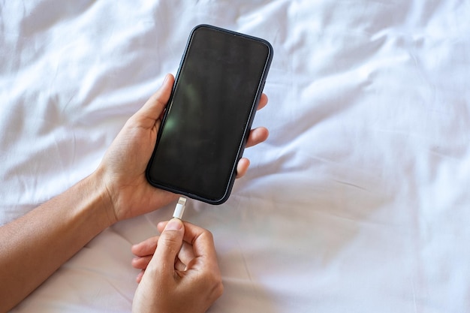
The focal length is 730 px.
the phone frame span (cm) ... 14.8
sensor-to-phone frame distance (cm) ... 63.3
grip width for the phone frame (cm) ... 7.4
